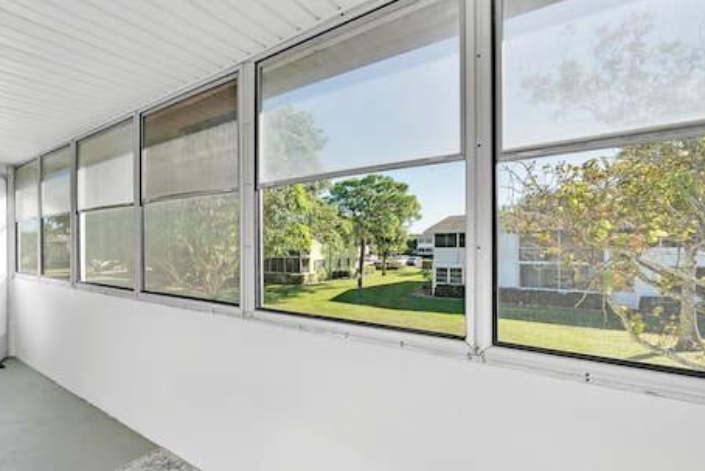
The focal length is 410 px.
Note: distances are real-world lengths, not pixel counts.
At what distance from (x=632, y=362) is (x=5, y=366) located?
594 cm

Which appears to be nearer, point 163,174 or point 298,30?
point 298,30

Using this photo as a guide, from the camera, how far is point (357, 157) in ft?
6.63

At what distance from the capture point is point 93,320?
3.47 meters

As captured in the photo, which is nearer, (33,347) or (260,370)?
(260,370)

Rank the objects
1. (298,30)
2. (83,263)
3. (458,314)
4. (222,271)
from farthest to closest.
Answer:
(83,263) → (222,271) → (298,30) → (458,314)

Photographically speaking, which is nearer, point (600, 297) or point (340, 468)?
point (600, 297)

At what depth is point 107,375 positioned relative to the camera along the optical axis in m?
3.34

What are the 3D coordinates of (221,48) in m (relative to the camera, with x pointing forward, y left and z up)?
(2.24, 0.76, 1.06)

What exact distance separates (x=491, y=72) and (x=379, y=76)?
1.77 feet

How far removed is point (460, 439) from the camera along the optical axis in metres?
1.66

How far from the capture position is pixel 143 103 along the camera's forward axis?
3.01 meters

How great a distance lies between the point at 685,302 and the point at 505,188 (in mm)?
619

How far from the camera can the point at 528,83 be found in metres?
1.60

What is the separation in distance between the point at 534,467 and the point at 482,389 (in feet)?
0.90

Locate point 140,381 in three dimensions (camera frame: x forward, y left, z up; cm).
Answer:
(302, 162, -111)

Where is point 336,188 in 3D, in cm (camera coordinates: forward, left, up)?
(226, 10, 26)

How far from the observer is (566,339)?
5.09 feet

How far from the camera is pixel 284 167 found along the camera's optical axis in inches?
90.5

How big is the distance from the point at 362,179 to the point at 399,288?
57cm

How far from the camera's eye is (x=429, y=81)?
71.8 inches

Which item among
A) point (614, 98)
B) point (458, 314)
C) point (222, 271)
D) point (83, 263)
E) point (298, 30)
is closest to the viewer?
point (614, 98)

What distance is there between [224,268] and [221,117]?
0.99 meters
